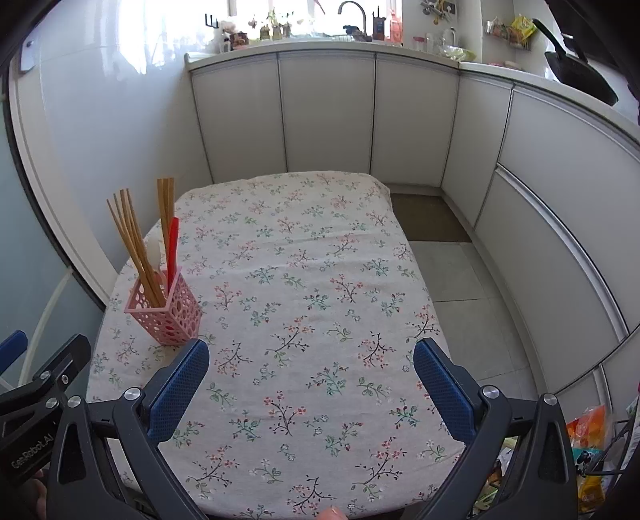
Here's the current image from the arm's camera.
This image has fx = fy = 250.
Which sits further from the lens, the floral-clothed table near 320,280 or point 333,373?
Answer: the floral-clothed table near 320,280
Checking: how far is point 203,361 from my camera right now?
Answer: approx. 0.101m
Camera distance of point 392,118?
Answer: approx. 0.896m
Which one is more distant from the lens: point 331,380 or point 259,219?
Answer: point 259,219
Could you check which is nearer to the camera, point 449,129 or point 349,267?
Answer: point 349,267
